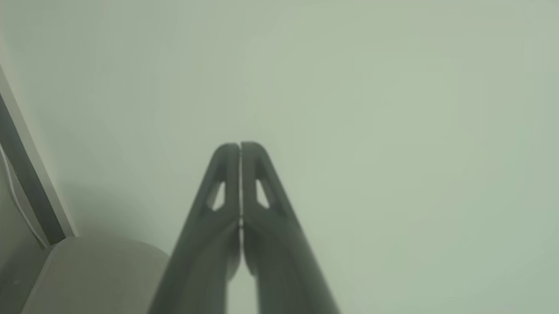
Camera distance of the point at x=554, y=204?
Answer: 820 millimetres
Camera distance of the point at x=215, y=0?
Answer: 591 millimetres
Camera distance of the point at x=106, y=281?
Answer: 667 millimetres
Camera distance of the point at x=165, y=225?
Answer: 879 millimetres
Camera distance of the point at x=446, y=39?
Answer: 630 millimetres
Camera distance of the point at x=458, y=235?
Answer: 877 millimetres
